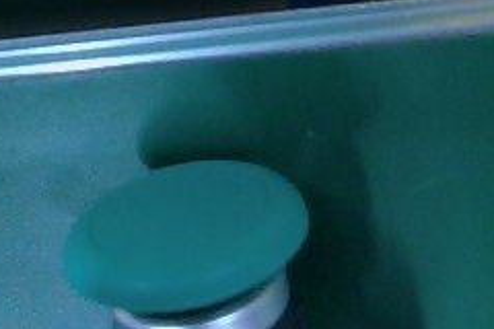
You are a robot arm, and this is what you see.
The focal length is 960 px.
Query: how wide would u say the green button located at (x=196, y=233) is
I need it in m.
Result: 0.039 m
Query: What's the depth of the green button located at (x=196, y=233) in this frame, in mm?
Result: 152 mm
